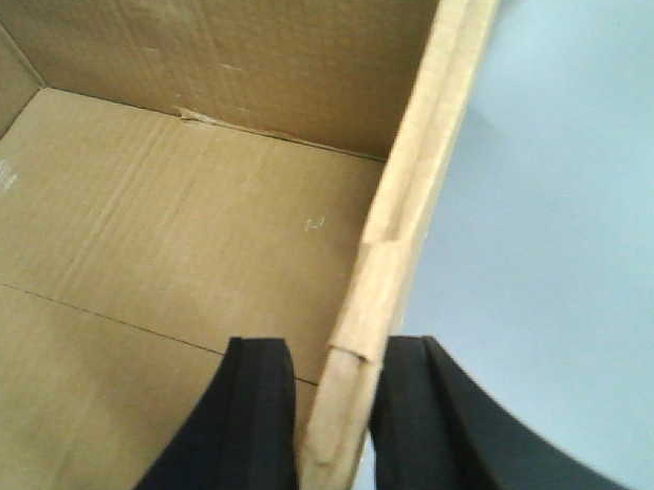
Query: Depth of the point at (341, 472) from the viewer? No need to be exact.
Result: about 0.09 m
Query: Depth of the point at (143, 51) from the viewer? No need to be exact.
Result: about 0.31 m
Query: Depth of the point at (337, 236) from the viewer? No need to be exact.
Result: about 0.32 m
Query: Depth of the point at (186, 263) from the viewer? No need to be exact.
Result: about 0.32 m
Query: Depth of the point at (119, 352) from the viewer? No need to be exact.
Result: about 0.30 m
Query: Depth of the point at (343, 178) from the viewer? No need to be exact.
Result: about 0.33 m
Query: Give me the range from the camera to the point at (55, 378). No need to be exact.
Result: about 0.29 m
